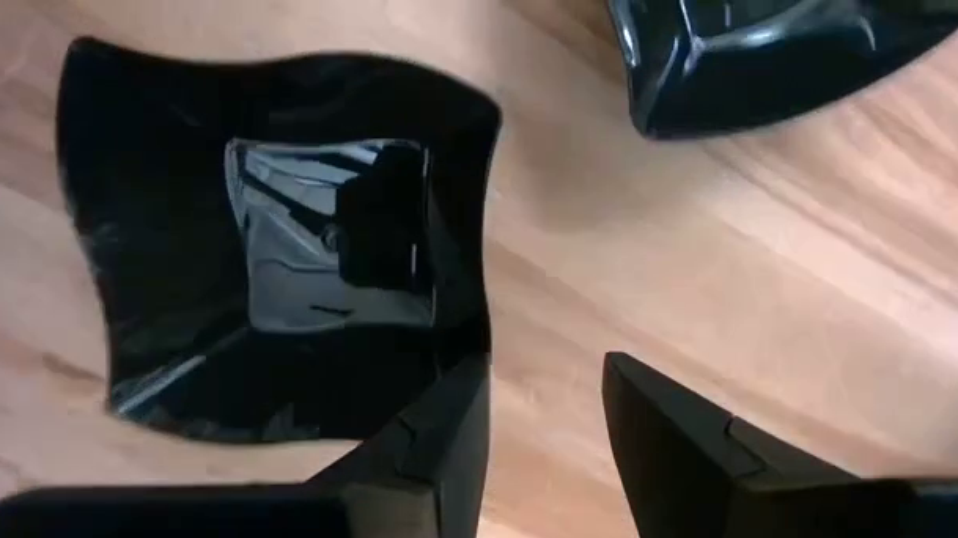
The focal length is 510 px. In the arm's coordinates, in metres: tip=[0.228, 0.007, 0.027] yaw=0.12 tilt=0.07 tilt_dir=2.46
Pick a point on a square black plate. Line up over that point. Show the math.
Square black plate: pixel (276, 250)
Spot straight below the gripper: (543, 306)
Offset right in the picture ≈ -0.077 m
Offset up in the picture ≈ 0.016 m
Picture right, in the arm's axes = (cos(yaw), sin(yaw)) = (cos(0.12), sin(0.12)) = (0.993, 0.120)
Picture up, in the arm's axes = (-sin(yaw), cos(yaw)) = (-0.120, 0.993)
Move = offset right × picture right + offset up × picture up = -0.077 × (0.993, 0.120) + 0.016 × (-0.120, 0.993) = (-0.078, 0.007) m
New position = tip + move = (0.228, 0.007) + (-0.078, 0.007) = (0.150, 0.014) m
Length of the move = √((-0.078)² + 0.007²) = 0.078 m
Lined up before moving (within 0.02 m)? 0.078 ≥ 0.02, so no
